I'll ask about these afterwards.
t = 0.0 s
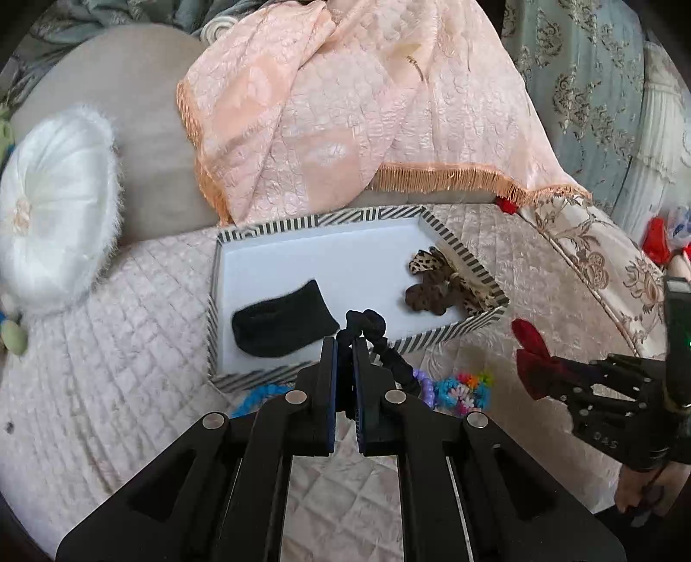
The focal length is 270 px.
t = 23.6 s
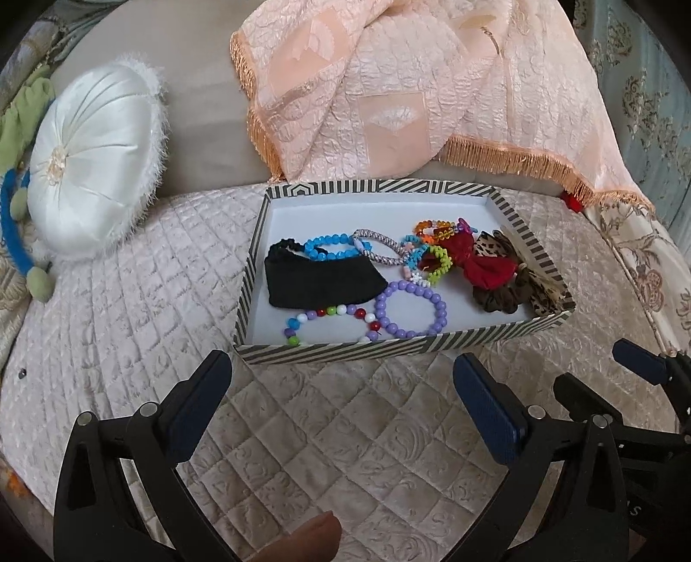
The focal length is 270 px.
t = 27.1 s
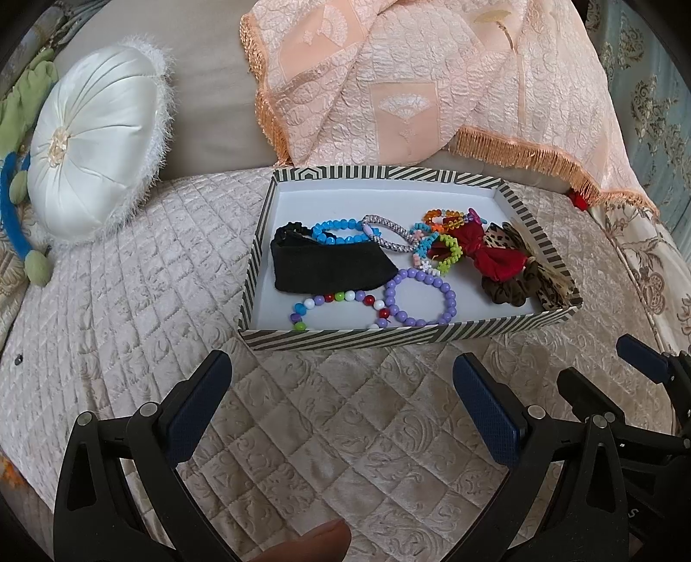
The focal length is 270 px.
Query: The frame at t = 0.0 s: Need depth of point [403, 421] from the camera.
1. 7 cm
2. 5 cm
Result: 1. 7 cm
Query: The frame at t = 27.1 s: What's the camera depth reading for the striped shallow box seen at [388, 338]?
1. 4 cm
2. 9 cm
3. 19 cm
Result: 3. 19 cm
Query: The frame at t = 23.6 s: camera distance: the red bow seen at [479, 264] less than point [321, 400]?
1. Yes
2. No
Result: 2. No
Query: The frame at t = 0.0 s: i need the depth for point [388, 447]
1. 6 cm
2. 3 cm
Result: 1. 6 cm
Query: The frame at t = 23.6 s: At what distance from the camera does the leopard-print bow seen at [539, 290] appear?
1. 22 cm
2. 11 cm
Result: 1. 22 cm
